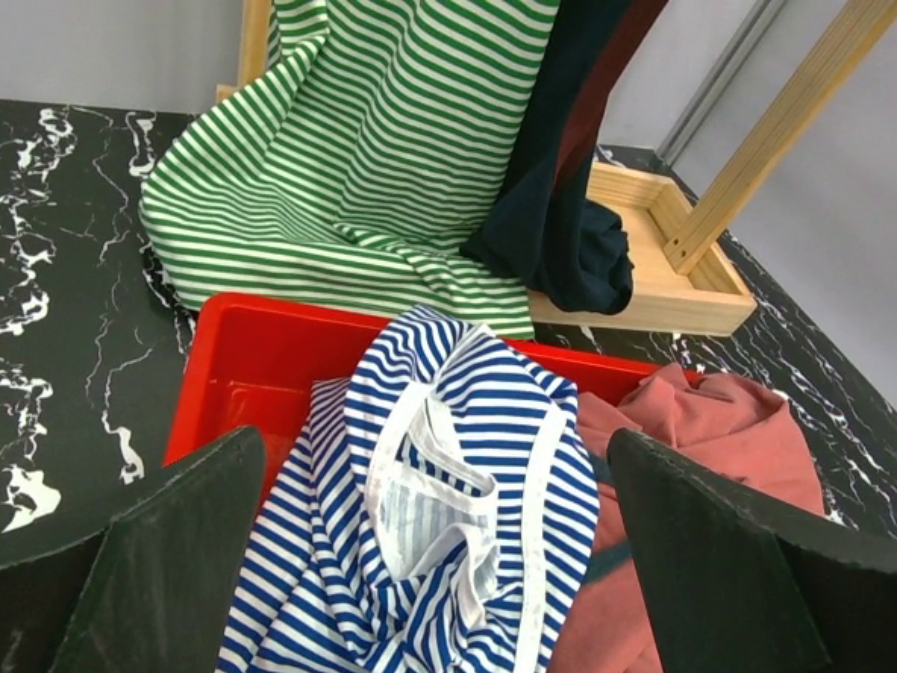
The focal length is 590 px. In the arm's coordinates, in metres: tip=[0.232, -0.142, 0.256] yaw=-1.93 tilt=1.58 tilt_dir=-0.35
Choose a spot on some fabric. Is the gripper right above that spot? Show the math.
Fabric: pixel (546, 235)
Going straight down, the gripper lands at: (314, 660)
Gap right in the picture ≈ 0.115 m
Gap up in the picture ≈ 0.283 m
Picture right, in the arm's axes = (cos(yaw), sin(yaw)) = (cos(-1.93), sin(-1.93)) = (-0.352, -0.936)
Picture up, in the arm's axes = (-sin(yaw), cos(yaw)) = (0.936, -0.352)
Move = gap right · picture right + gap up · picture up = 0.115 · (-0.352, -0.936) + 0.283 · (0.936, -0.352) = (0.224, -0.207) m
Target = tip + move = (0.232, -0.142) + (0.224, -0.207) = (0.456, -0.349) m
Length of the move = √(0.224² + (-0.207)²) = 0.305 m
Lined up (within 0.02 m)? 0.305 ≥ 0.02, so no
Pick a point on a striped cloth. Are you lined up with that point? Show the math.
Striped cloth: pixel (418, 552)
Going straight down, the gripper lands at: (314, 660)
Gap right in the picture ≈ 0.044 m
Gap up in the picture ≈ 0.053 m
Picture right, in the arm's axes = (cos(yaw), sin(yaw)) = (cos(-1.93), sin(-1.93)) = (-0.352, -0.936)
Picture up, in the arm's axes = (-sin(yaw), cos(yaw)) = (0.936, -0.352)
Move = gap right · picture right + gap up · picture up = 0.044 · (-0.352, -0.936) + 0.053 · (0.936, -0.352) = (0.034, -0.060) m
Target = tip + move = (0.232, -0.142) + (0.034, -0.060) = (0.266, -0.202) m
Length of the move = √(0.034² + (-0.060)²) = 0.069 m
Lined up (within 0.02 m)? 0.069 ≥ 0.02, so no
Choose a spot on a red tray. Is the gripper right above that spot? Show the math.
Red tray: pixel (259, 352)
Going straight down, the gripper lands at: (314, 660)
Gap right in the picture ≈ -0.068 m
Gap up in the picture ≈ 0.192 m
Picture right, in the arm's axes = (cos(yaw), sin(yaw)) = (cos(-1.93), sin(-1.93)) = (-0.352, -0.936)
Picture up, in the arm's axes = (-sin(yaw), cos(yaw)) = (0.936, -0.352)
Move = gap right · picture right + gap up · picture up = -0.068 · (-0.352, -0.936) + 0.192 · (0.936, -0.352) = (0.204, -0.004) m
Target = tip + move = (0.232, -0.142) + (0.204, -0.004) = (0.436, -0.146) m
Length of the move = √(0.204² + (-0.004)²) = 0.204 m
Lined up (within 0.02 m)? 0.204 ≥ 0.02, so no
